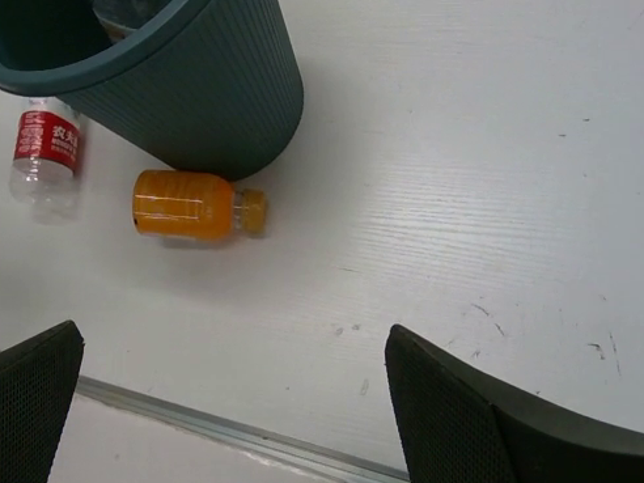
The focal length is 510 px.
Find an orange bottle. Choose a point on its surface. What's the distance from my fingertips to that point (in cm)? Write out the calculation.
Where the fingertips would meet: at (231, 334), depth ≈ 14.9 cm
Orange bottle: at (176, 203), depth ≈ 45.5 cm
Ahead = object depth − fingertip depth = 45.5 − 14.9 = 30.6 cm
Right of the fingertips ≈ -6.2 cm
Down from the fingertips ≈ -8.2 cm
Distance = √(ahead² + right² + down²) = √(30.6² + (-6.2)² + (-8.2)²) = 32.3 cm
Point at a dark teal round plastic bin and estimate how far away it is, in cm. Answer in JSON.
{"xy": [202, 87], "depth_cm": 34.1}
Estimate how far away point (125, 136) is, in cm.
40.6
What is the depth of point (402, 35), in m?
0.48
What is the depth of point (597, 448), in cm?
6.2
